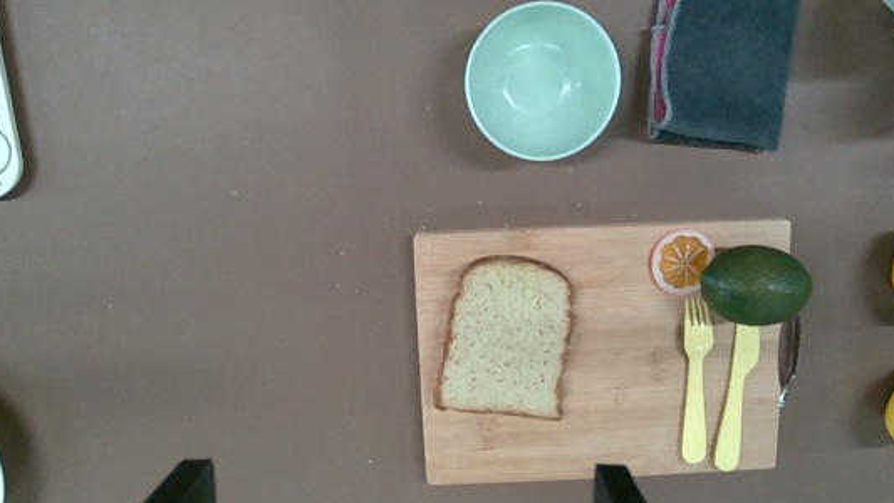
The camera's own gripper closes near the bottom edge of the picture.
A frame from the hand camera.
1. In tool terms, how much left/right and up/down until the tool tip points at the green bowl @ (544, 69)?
8.9 cm right, 15.9 cm up
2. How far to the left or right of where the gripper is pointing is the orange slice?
21.1 cm right
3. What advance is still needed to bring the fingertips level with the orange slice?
~39.7 cm
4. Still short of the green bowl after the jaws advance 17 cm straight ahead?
yes
